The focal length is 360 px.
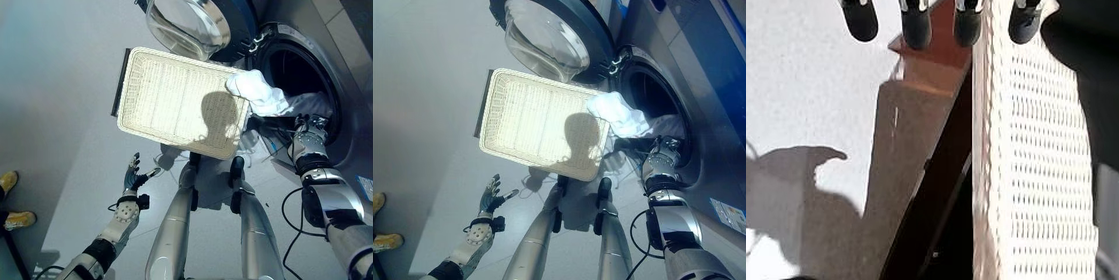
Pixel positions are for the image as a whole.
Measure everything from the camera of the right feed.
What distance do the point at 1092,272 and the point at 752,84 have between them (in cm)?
54.3

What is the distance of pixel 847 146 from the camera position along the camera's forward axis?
617 mm

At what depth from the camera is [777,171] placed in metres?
0.560

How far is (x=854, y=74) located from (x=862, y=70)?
0.059 feet

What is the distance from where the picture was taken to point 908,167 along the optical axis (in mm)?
656

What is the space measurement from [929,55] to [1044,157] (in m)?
0.465

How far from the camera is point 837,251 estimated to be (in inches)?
22.34

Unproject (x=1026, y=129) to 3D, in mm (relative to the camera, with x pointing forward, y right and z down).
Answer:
(314, 82, -10)

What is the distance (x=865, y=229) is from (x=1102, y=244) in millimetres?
541

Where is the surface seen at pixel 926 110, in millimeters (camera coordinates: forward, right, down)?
(708, -12, -58)

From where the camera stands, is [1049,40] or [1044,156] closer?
[1049,40]

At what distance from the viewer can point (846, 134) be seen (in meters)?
0.620

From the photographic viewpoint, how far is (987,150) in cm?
25.3

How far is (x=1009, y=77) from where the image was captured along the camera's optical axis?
0.313 metres

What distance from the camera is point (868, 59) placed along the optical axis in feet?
2.231

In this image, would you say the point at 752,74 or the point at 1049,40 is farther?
the point at 752,74

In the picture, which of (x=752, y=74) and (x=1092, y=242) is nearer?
(x=1092, y=242)

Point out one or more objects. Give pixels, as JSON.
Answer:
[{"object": "dark brown handle", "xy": [927, 188]}]
